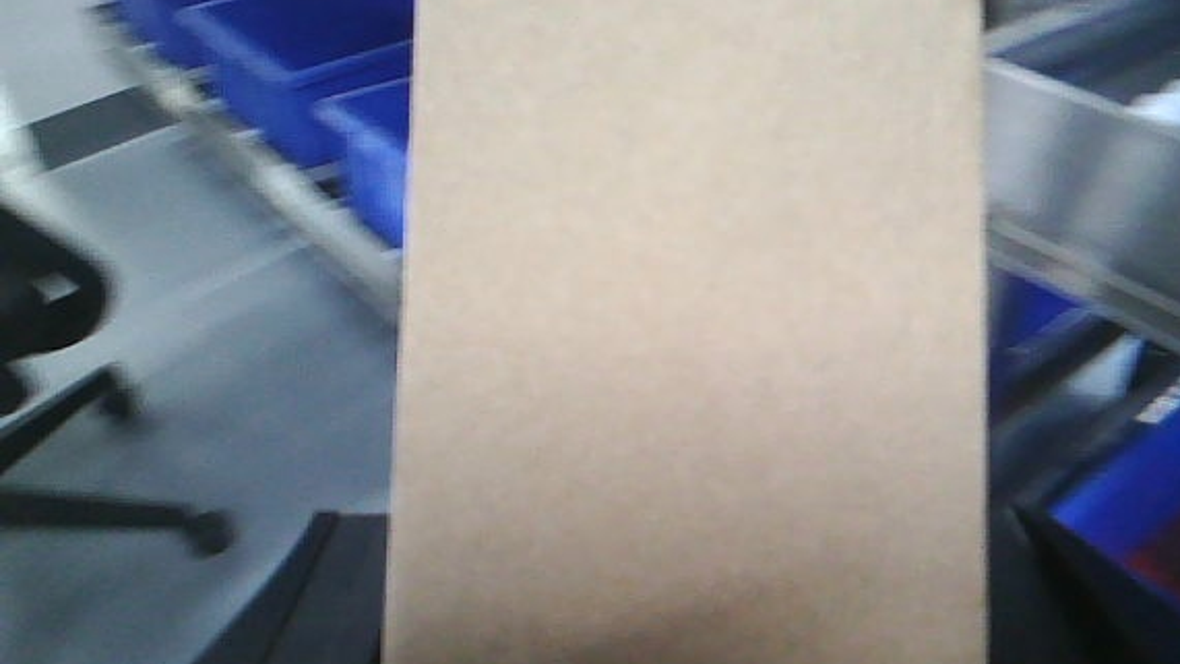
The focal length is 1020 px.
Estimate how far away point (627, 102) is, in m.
0.084
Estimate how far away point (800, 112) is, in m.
0.084
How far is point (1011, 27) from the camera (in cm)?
56.7
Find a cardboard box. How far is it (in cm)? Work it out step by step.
Position in the image: (691, 352)
Edge pixels: (401, 330), (982, 330)
Apparent span = 982 − 401 = 581 px
True span ≈ 4.8 cm
Distance from the camera = focal length × true span / apparent span = 1020 × 4.8 / 581 = 8.4 cm
